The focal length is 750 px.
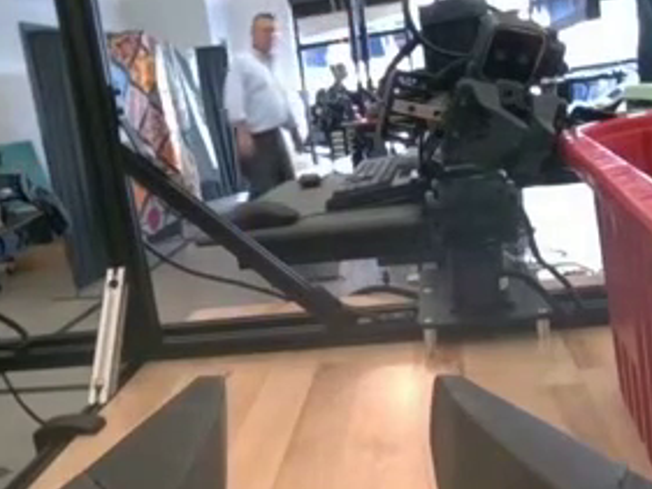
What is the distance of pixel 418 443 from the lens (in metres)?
0.551

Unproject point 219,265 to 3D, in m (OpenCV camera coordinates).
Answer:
(-0.129, 0.025, 0.895)

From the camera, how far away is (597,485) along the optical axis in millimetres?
73

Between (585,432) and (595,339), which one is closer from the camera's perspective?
(585,432)

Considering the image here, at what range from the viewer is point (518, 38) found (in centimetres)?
62.2

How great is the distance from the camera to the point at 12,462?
2.074ft

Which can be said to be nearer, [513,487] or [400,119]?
[513,487]

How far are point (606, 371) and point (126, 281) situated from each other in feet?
1.553

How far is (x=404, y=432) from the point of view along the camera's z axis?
1.885 ft

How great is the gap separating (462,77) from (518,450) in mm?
560

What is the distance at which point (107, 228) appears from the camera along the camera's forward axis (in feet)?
2.550

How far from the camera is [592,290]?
75.1cm

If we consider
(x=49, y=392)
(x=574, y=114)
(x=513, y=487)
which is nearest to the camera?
(x=513, y=487)

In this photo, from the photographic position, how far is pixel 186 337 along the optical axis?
0.827 m

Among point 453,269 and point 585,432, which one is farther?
point 453,269

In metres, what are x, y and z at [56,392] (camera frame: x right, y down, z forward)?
(-0.278, 0.153, 0.753)

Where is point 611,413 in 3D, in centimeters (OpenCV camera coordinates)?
(20.6, 12.4, 56.0)

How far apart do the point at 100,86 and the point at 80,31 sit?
0.057m

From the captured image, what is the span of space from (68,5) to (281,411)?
44.4 centimetres

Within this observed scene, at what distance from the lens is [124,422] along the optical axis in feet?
2.156

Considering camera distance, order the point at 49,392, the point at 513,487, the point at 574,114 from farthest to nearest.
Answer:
the point at 49,392 → the point at 574,114 → the point at 513,487

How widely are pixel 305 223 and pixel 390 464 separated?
24.93 inches

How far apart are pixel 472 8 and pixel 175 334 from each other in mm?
462
